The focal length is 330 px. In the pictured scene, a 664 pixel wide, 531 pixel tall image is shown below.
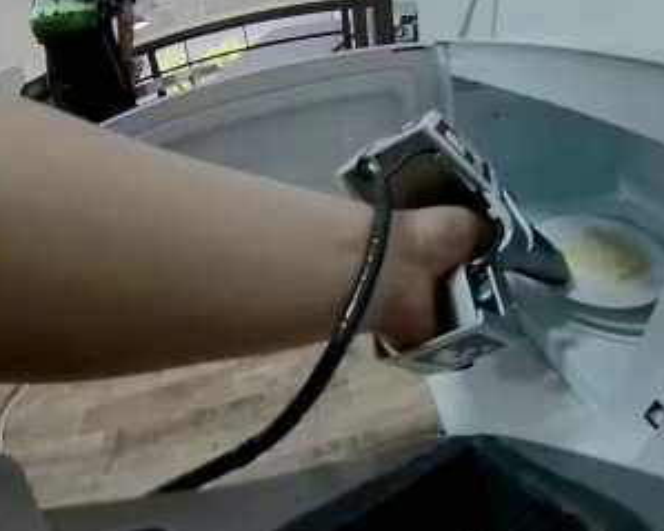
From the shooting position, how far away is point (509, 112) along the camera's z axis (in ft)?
1.02

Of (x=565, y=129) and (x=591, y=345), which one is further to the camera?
(x=565, y=129)

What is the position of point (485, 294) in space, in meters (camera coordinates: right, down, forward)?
(0.079, 0.016, 0.163)

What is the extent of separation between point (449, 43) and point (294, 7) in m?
2.48

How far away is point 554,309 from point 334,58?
1.000 feet

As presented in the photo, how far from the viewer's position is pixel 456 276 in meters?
0.17

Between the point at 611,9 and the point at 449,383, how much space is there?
2.017 ft

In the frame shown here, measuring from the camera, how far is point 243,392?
35.68 inches

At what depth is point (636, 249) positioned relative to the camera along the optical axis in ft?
0.80

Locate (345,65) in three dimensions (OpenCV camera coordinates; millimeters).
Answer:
(1, -185, 298)

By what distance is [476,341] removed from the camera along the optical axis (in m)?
0.17

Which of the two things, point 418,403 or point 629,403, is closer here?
point 629,403

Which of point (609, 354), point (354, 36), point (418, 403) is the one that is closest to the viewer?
point (609, 354)

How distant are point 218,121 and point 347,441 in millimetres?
647

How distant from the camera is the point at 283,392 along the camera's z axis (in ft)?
2.85

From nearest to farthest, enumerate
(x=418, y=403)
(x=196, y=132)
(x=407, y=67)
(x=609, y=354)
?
(x=609, y=354) < (x=407, y=67) < (x=196, y=132) < (x=418, y=403)

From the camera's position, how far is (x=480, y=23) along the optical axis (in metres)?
0.77

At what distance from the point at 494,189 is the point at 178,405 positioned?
3.305ft

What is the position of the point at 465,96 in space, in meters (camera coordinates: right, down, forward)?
(0.122, -0.173, 0.300)

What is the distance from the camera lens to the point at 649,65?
77 millimetres

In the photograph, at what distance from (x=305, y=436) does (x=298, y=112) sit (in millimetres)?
674

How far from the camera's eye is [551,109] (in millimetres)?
310

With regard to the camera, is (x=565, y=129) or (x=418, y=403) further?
(x=418, y=403)
